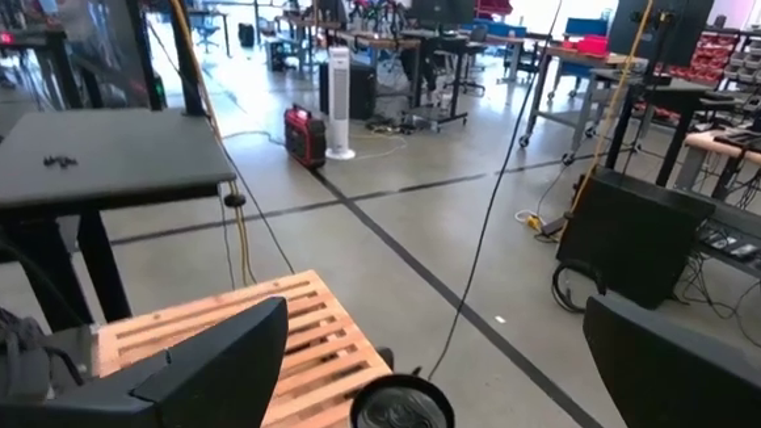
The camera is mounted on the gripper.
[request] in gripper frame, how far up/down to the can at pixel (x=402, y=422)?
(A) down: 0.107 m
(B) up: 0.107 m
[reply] A
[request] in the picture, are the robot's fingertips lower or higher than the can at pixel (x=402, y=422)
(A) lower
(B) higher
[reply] B
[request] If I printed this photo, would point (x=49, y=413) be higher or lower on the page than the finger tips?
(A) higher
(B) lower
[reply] B
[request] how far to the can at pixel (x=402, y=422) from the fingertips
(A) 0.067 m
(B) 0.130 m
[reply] B
